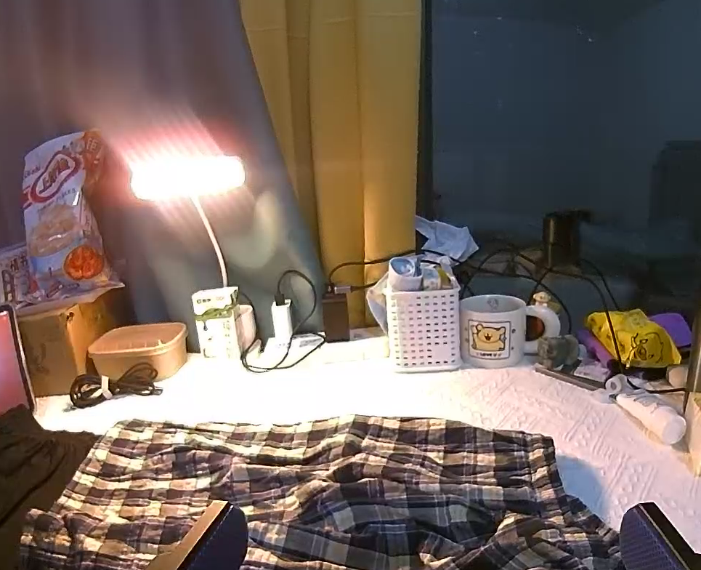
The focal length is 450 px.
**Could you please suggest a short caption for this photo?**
Lamplit table with everyday clutter

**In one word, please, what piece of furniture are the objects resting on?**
Table

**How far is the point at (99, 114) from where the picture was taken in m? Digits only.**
0.639

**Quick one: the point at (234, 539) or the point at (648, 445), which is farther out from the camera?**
point at (648, 445)

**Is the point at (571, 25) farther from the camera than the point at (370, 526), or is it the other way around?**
point at (571, 25)

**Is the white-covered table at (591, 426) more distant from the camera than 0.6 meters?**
no

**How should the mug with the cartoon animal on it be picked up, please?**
Gently, by its handle, keeping it upright

